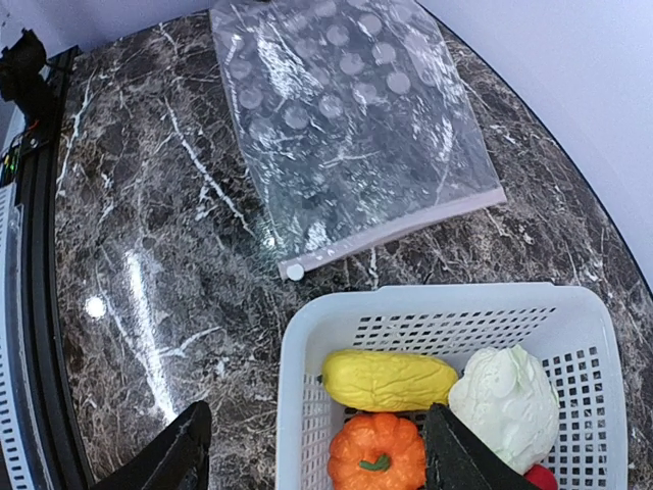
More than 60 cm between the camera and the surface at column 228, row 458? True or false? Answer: false
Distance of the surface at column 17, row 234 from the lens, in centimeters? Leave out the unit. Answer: 34.4
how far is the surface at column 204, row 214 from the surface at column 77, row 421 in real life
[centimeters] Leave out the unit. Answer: 26.1
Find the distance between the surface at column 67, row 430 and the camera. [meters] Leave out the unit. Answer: 0.257
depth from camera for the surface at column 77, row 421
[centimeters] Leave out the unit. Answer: 26.2
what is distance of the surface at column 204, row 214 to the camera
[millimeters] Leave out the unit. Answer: 363
